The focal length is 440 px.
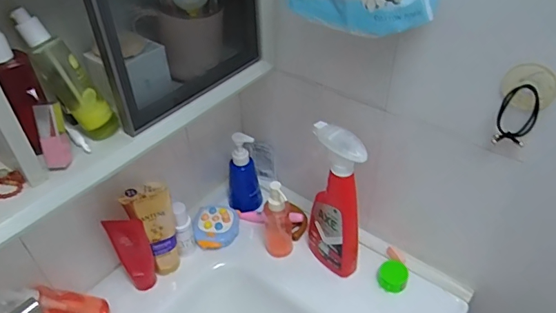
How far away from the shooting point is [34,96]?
18.25 inches

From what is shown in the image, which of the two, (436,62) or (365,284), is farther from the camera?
(365,284)

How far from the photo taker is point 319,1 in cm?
47.2

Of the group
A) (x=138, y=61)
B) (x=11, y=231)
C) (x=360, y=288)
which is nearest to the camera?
(x=11, y=231)

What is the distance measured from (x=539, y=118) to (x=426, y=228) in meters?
0.296

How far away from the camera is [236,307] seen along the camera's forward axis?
751mm

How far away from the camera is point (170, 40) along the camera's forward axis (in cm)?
56.0

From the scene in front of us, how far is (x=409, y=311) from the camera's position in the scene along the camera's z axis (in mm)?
689

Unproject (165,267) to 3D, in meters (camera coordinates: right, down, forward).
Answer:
(-0.189, 0.185, 0.730)

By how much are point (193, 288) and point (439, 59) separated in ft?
1.778

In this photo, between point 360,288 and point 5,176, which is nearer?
point 5,176

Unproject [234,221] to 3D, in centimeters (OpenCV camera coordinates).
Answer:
(-8.0, 11.8, 79.2)

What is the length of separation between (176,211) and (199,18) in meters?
0.318

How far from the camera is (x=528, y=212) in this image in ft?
1.969

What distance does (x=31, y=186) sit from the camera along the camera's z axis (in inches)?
17.99

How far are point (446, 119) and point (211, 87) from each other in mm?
315

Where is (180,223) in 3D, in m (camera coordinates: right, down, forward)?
(-0.161, 0.111, 0.717)

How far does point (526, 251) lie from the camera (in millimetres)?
640

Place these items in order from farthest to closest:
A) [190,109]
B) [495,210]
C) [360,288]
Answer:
[360,288] > [495,210] > [190,109]

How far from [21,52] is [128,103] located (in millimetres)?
113

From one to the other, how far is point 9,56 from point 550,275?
0.749 metres

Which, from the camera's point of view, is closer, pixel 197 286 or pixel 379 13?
pixel 379 13

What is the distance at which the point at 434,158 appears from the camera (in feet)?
2.095
